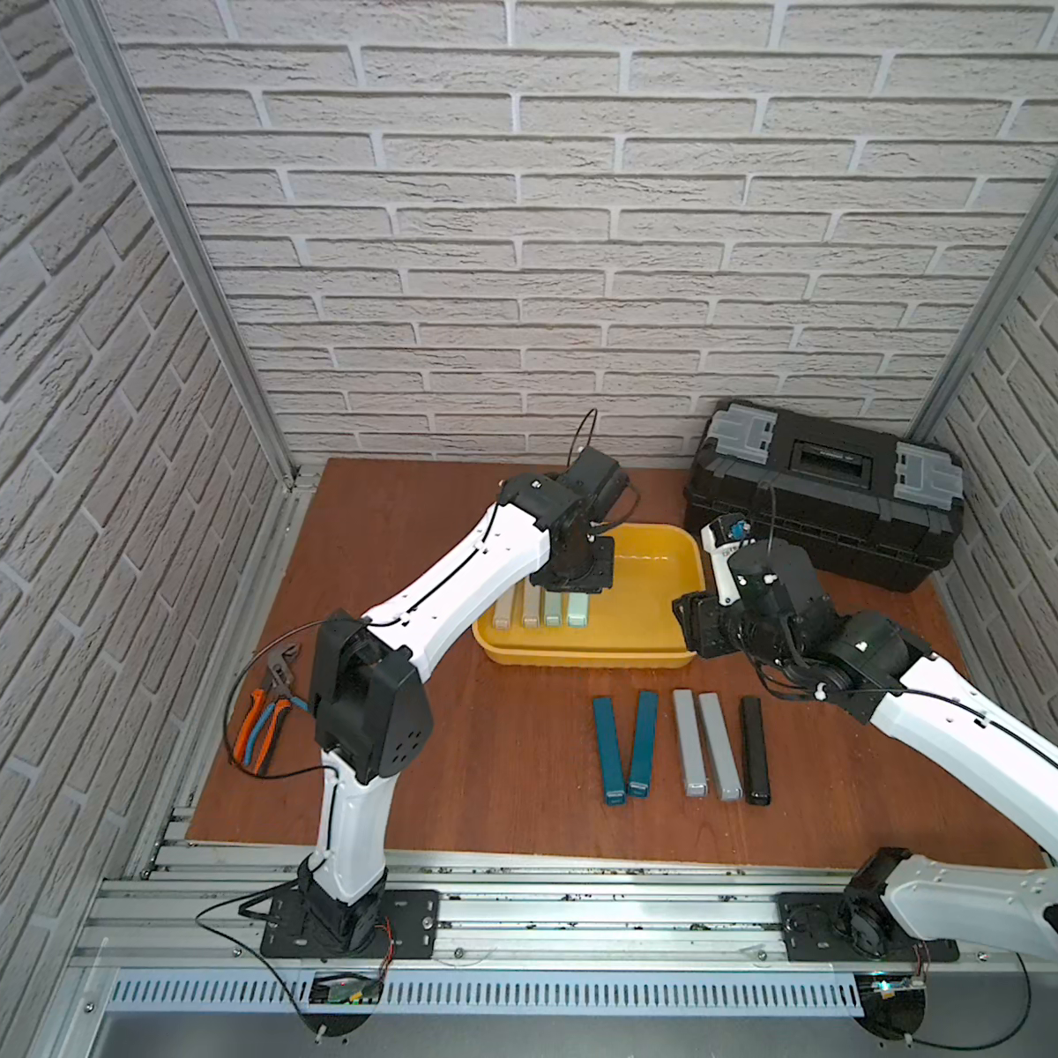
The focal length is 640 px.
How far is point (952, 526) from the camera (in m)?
0.940
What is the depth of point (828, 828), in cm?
82.8
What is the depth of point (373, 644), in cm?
52.6
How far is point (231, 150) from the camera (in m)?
0.832
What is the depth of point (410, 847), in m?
0.823
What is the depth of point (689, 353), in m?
1.078
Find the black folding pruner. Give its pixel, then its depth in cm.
(752, 709), 90.1 cm
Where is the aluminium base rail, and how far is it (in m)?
(199, 929), 0.679 m
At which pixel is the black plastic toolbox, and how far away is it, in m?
(879, 509), 0.957 m
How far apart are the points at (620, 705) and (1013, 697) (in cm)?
58.6
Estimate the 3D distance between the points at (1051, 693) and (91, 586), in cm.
123.7
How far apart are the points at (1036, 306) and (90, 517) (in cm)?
127.7
